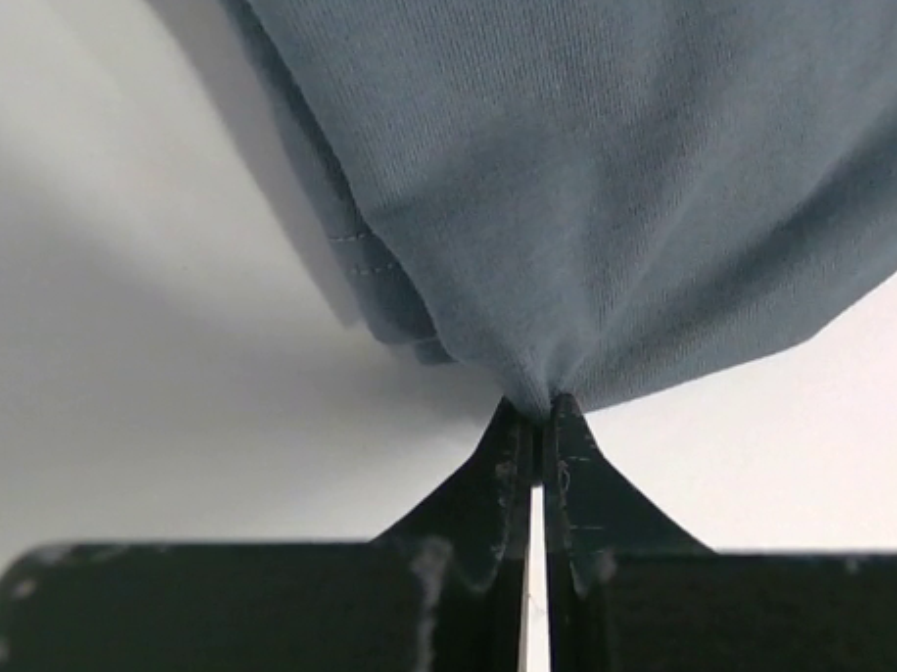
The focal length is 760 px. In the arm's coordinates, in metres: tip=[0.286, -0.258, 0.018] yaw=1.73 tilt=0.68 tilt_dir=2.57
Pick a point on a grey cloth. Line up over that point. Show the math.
Grey cloth: pixel (625, 110)
Where the gripper would land: (514, 387)
Offset right in the picture ≈ 0.018 m
Offset up in the picture ≈ 0.055 m
Picture right, in the arm's axes = (cos(yaw), sin(yaw)) = (cos(1.73), sin(1.73)) = (-0.159, 0.987)
Picture up, in the arm's axes = (-sin(yaw), cos(yaw)) = (-0.987, -0.159)
Move = offset right * picture right + offset up * picture up = 0.018 * (-0.159, 0.987) + 0.055 * (-0.987, -0.159) = (-0.057, 0.009) m
Target = tip + move = (0.286, -0.258) + (-0.057, 0.009) = (0.229, -0.249) m
Length of the move = sqrt((-0.057)^2 + 0.009^2) = 0.058 m
Lined up already (within 0.02 m)? 0.058 >= 0.02, so no
